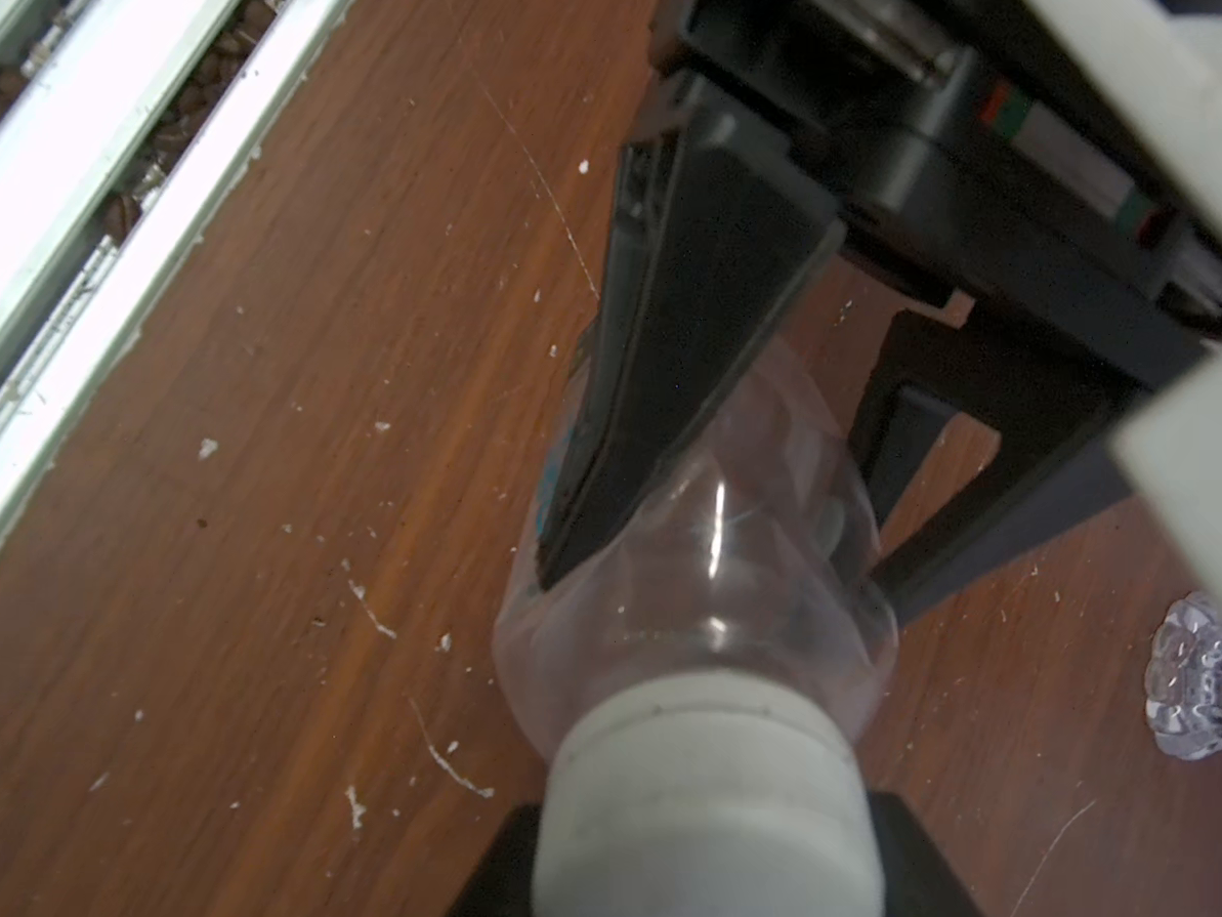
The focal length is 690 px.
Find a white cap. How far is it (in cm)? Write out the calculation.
Pixel: (707, 863)
Edges: (536, 858), (879, 858)
Apparent size = 879 - 536 = 343 px
True size: about 3.9 cm
Depth = focal length * true size / apparent size = 690 * 3.9 / 343 = 7.8 cm
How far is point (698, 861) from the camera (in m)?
0.075
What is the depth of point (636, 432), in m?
0.104
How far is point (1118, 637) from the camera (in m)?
0.423
